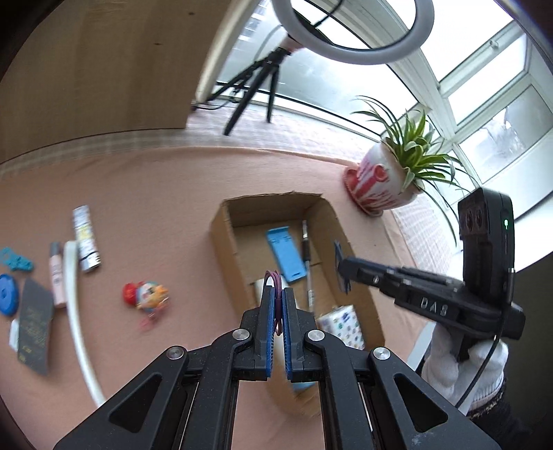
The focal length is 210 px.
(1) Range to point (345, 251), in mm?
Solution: 299
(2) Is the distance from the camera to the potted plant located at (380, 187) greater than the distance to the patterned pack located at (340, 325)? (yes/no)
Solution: yes
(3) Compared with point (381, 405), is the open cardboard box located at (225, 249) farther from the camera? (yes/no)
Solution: yes
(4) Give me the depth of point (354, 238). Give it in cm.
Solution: 42.0
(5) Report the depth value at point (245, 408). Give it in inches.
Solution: 7.3
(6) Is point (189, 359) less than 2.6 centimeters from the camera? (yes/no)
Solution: no
